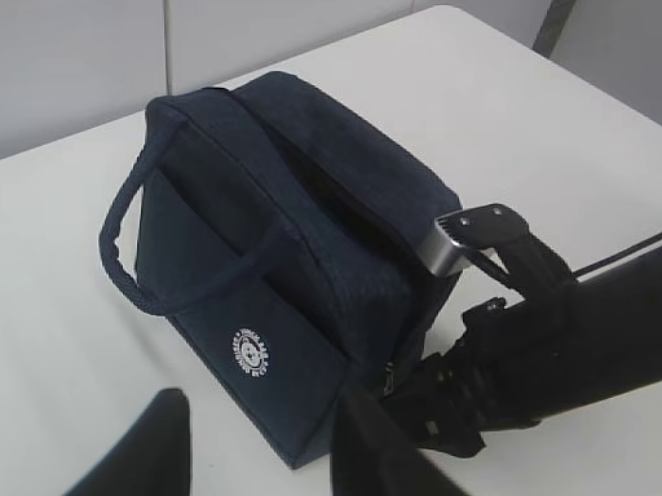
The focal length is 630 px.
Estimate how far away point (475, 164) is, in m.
0.678
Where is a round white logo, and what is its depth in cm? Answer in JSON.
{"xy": [247, 345], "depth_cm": 42.2}
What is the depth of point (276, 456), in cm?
44.9
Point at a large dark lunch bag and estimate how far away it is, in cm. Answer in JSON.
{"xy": [288, 215], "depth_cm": 33.7}
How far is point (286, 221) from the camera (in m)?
0.337
